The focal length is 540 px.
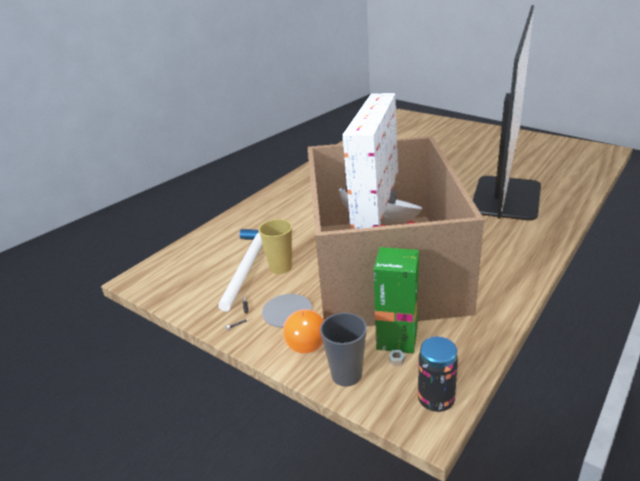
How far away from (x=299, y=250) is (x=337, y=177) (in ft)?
0.65

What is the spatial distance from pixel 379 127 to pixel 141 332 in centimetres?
192.6

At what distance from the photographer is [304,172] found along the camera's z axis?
167.4cm

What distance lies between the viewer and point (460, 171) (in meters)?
1.60

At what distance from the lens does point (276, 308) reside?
44.14 inches

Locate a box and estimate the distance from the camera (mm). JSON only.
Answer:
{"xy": [396, 298], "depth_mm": 925}

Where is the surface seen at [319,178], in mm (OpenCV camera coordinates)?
(-1, -151, 1312)

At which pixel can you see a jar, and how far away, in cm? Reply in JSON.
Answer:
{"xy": [438, 373], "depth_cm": 82.0}

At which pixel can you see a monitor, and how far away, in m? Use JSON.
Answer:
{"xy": [518, 188], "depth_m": 1.458}

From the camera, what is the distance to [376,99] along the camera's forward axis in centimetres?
115.3

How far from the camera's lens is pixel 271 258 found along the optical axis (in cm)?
120.5

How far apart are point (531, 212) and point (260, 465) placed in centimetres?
126.5

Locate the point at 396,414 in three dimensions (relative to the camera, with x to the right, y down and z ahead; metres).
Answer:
(0.125, 0.282, 0.877)

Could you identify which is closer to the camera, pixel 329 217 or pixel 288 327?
pixel 288 327

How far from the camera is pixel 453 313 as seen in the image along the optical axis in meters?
1.05

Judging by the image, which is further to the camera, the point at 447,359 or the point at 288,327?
the point at 288,327

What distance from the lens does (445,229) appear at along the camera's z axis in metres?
0.95

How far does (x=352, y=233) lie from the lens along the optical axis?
3.089 ft

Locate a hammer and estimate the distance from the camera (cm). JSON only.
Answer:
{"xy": [242, 268], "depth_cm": 121.8}

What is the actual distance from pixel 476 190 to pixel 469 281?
52.4 centimetres
